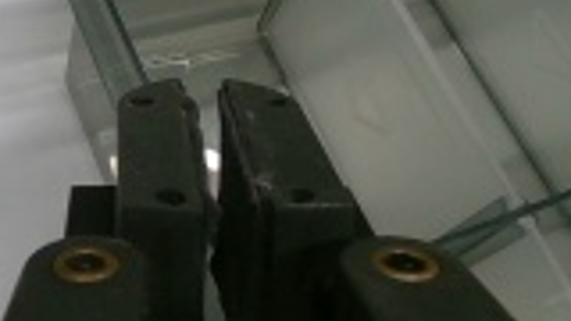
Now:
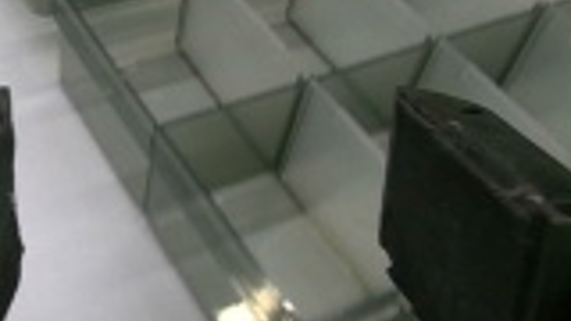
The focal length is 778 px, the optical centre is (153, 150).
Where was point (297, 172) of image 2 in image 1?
hidden
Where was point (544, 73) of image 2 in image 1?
out of view
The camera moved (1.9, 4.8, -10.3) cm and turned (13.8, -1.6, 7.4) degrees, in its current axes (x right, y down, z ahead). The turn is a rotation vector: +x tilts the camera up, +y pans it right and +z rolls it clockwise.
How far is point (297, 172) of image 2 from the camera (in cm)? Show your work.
Match in image 1: hidden, so can't triangulate
Estimated depth ~ 23.0 cm
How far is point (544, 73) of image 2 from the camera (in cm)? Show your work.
Match in image 1: out of view, so can't triangulate
Estimated depth ~ 25.7 cm
